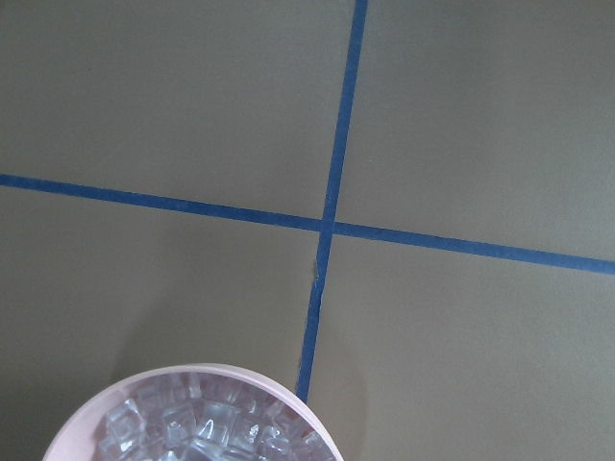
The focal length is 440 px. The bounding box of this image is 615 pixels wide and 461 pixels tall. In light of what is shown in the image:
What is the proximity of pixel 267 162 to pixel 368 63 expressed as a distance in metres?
0.115

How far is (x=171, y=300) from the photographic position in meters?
0.364

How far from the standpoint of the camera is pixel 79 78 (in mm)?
377

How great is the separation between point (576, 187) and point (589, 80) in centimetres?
8.7

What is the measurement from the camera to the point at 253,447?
304 millimetres

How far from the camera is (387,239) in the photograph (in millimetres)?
356

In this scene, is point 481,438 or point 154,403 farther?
point 481,438

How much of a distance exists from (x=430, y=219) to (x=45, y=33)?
36.2 cm

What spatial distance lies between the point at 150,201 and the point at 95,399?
0.162 m

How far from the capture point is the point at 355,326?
13.95 inches

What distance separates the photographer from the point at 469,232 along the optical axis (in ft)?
1.155

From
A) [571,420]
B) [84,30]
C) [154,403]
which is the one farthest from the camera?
[84,30]

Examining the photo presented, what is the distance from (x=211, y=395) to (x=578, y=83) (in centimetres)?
36.5

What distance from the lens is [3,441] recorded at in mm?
367

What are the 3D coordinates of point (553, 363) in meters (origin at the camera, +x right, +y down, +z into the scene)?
(0.190, 0.104, 0.344)

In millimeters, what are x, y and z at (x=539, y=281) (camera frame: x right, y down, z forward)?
(181, 41, 347)

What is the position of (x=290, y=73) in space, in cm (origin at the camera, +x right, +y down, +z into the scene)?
(-1.5, -12.8, 36.6)

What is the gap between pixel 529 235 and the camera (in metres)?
0.349

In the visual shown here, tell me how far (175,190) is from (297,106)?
0.123 metres

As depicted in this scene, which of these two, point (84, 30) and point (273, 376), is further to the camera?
point (84, 30)

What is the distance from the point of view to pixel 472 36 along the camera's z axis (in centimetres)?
35.8

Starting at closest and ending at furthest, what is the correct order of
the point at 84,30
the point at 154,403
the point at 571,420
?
the point at 154,403
the point at 571,420
the point at 84,30

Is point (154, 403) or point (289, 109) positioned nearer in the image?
point (154, 403)
